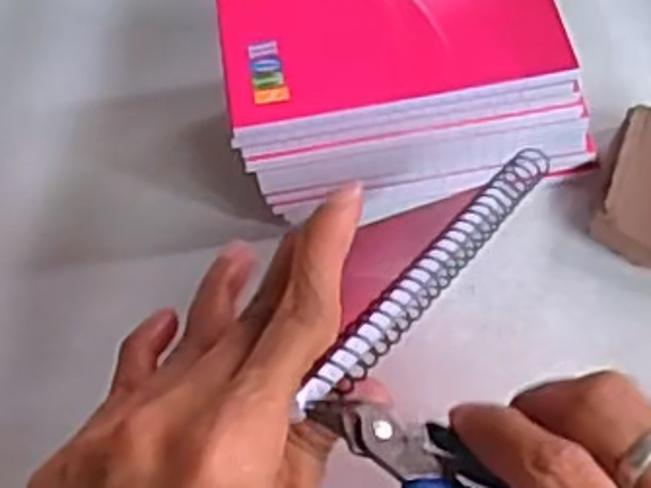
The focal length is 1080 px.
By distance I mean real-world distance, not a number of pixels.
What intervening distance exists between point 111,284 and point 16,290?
0.038 meters

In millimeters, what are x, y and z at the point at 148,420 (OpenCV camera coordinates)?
(-42, 41, 265)

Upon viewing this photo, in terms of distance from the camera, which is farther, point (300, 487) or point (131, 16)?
point (131, 16)

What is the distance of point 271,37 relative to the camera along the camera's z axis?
1.366 feet

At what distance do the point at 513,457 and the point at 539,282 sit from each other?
0.186 meters

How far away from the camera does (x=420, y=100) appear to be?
0.403 meters

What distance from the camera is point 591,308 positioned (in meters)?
0.422

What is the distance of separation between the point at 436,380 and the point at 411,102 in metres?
0.106

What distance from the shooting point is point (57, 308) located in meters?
0.444

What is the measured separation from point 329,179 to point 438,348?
0.255 ft

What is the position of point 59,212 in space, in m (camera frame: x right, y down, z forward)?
(-0.113, -0.014, 0.469)

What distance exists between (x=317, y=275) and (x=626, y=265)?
0.187m

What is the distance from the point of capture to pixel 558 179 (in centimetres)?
44.7

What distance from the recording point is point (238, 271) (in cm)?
34.0

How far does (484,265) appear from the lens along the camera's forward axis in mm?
436

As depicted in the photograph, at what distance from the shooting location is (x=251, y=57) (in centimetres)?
41.3

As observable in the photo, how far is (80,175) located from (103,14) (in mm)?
98

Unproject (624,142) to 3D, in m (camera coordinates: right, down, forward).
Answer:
(0.124, -0.042, 0.439)

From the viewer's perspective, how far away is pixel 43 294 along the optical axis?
17.65 inches
